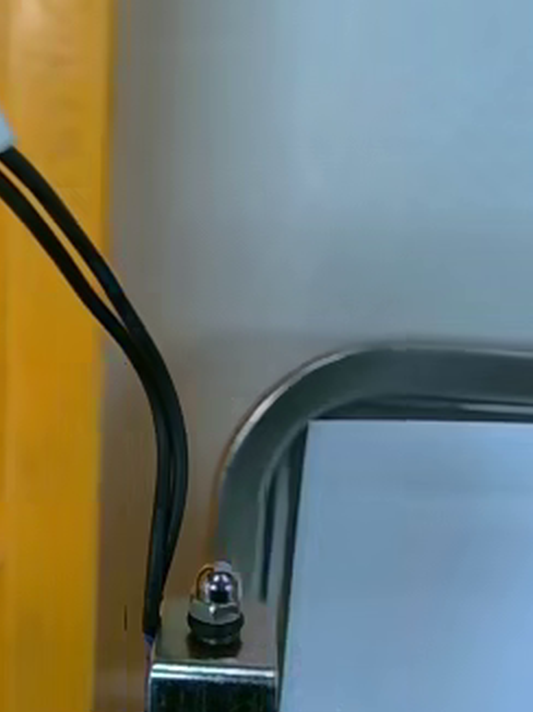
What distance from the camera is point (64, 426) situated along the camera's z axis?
146 mm

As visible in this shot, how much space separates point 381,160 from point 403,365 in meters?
0.05

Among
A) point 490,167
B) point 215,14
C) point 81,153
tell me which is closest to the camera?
point 81,153

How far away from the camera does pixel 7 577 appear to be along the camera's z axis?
152 mm

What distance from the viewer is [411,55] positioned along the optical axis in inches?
8.19

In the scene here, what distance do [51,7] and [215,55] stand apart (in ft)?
0.24

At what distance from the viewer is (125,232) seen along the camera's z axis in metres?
0.21

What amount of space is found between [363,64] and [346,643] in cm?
15.4

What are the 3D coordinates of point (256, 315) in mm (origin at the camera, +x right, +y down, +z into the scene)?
(-3, -10, 217)

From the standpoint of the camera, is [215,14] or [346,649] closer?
[215,14]

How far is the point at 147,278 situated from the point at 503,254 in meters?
0.09

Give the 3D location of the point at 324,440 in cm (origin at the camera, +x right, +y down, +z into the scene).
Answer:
(1.5, 2.2, 22.6)

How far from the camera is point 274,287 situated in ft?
0.71

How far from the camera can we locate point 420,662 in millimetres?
248

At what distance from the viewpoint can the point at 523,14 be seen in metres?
0.21

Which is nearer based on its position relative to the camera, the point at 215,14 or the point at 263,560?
the point at 215,14

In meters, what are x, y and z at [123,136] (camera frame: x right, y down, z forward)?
(-0.034, -0.052, 0.201)

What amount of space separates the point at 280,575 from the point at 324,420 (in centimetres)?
4.5

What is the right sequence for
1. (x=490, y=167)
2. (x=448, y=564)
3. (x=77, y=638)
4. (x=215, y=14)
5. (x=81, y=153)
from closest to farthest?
1. (x=81, y=153)
2. (x=77, y=638)
3. (x=215, y=14)
4. (x=490, y=167)
5. (x=448, y=564)

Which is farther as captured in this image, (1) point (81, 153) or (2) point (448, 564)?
(2) point (448, 564)

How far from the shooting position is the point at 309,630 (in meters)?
0.24

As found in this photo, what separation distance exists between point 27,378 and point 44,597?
0.134 ft

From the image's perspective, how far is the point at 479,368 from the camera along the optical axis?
0.651 feet
